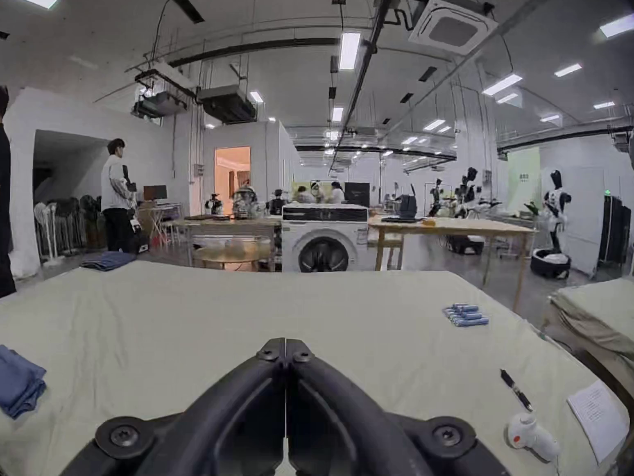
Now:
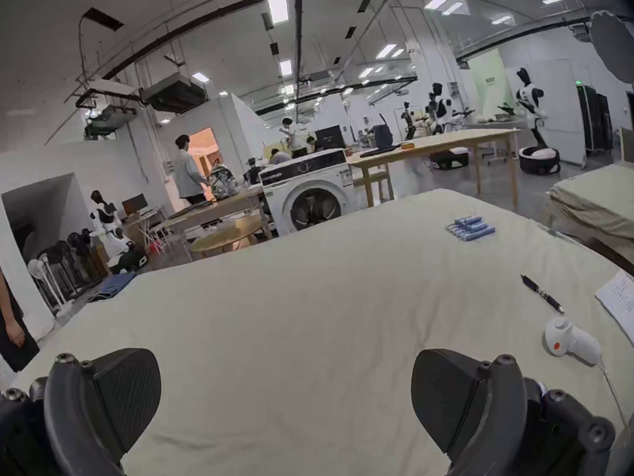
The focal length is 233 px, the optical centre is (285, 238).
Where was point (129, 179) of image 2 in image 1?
[158, 167]
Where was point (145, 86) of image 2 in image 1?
[203, 86]
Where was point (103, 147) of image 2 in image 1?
[145, 127]
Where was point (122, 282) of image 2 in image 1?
[120, 261]
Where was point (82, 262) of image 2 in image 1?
[87, 226]
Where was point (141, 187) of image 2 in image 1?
[167, 179]
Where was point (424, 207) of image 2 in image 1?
[427, 285]
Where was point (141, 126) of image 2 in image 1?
[187, 123]
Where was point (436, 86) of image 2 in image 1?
[471, 171]
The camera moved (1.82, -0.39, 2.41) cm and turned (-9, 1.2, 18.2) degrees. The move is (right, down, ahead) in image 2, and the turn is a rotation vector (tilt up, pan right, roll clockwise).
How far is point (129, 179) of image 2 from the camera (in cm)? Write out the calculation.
Same point in image 1: (158, 167)
Lens distortion: too large to triangulate
Depth ≈ 531.9 cm
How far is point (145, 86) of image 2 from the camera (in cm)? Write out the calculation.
Same point in image 1: (203, 86)
Lens distortion: too large to triangulate
Depth ≈ 487.9 cm
